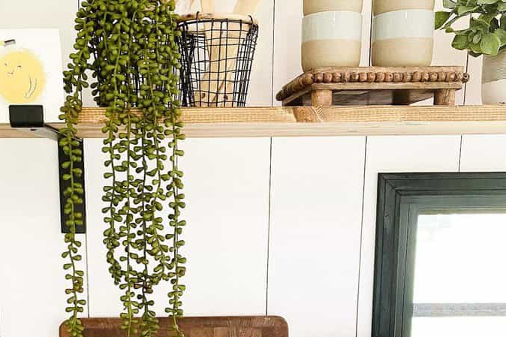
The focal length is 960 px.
what depth is the wire mesh basket at (215, 58) at
A: 1.28 metres
B: 2.70 metres
C: 0.60 metres
D: 5.73 metres
A: 1.28 metres
Give me the width of the wire mesh basket at (215, 58), please.
A: 0.12 metres
B: 0.04 metres
C: 0.02 metres
D: 0.07 metres
A: 0.12 metres
